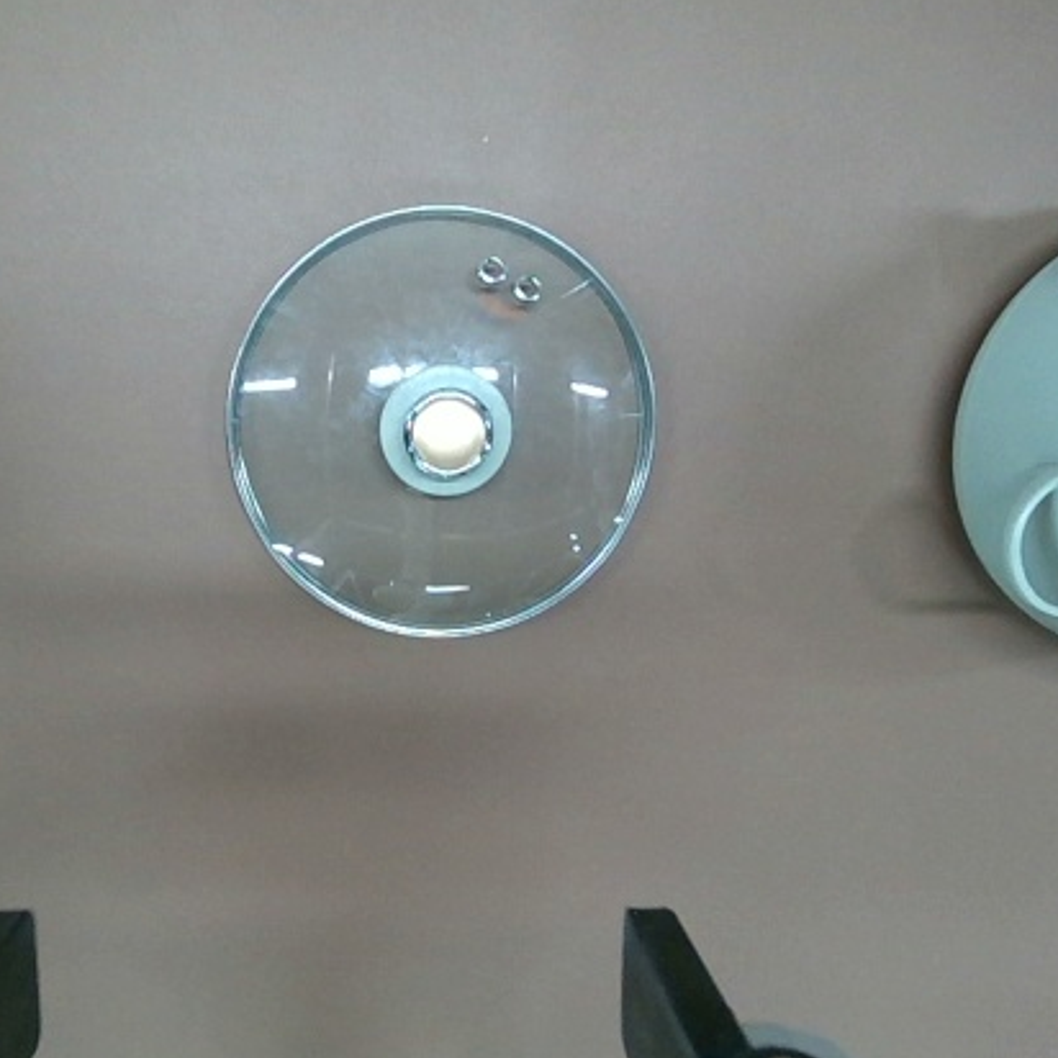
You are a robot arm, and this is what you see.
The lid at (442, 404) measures 9.4 in across.
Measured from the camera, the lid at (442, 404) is 20.1 in away.
